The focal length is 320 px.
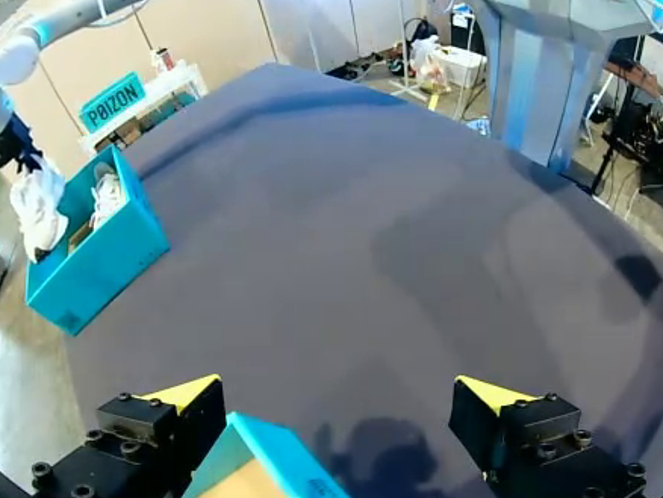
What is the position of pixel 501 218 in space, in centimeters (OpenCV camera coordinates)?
(27.9, -5.2, 47.2)

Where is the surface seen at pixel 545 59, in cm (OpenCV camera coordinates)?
(53.5, -48.8, 56.9)

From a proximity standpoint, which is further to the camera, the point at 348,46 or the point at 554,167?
the point at 348,46

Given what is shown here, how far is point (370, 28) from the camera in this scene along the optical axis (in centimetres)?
237.9

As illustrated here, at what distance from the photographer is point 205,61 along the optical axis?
1852 mm

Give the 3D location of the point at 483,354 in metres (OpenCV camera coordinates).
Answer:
(0.191, 0.133, 0.355)

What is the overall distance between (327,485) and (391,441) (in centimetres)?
9.4

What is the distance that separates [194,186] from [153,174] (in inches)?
7.88

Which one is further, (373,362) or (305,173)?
(305,173)

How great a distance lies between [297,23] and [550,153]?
2.096 meters

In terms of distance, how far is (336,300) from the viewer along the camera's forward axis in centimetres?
44.2

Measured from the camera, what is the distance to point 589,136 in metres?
1.646

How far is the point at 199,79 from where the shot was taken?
1.574 m

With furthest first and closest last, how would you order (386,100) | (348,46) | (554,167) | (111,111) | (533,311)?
1. (348,46)
2. (111,111)
3. (554,167)
4. (386,100)
5. (533,311)

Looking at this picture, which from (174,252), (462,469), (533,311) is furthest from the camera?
(174,252)

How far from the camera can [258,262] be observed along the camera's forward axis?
0.508m

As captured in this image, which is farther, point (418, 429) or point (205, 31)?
point (205, 31)

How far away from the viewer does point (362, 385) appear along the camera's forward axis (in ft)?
1.197

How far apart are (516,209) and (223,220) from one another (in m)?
0.532

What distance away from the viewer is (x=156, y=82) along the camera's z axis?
63.38 inches

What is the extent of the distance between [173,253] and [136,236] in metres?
0.082

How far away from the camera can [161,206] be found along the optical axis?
66.3cm

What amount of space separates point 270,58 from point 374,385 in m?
2.435
